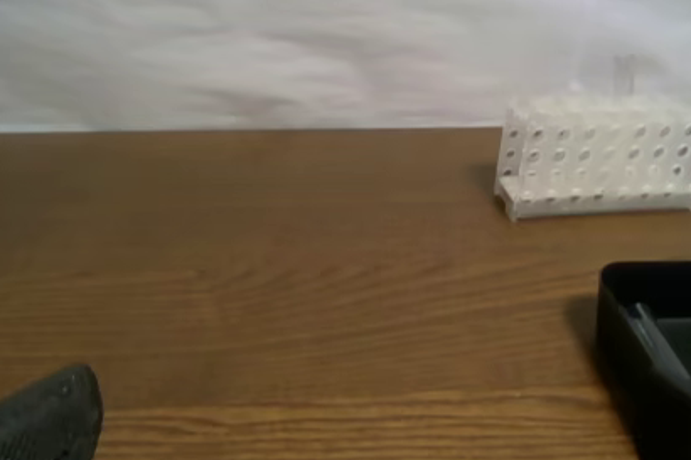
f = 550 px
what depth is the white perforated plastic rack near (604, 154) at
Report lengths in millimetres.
449 mm

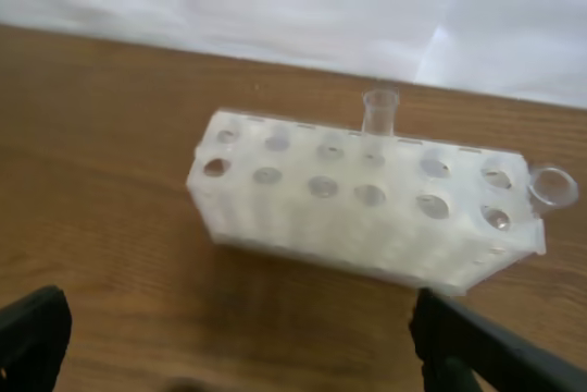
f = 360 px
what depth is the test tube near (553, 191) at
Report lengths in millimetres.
272 mm

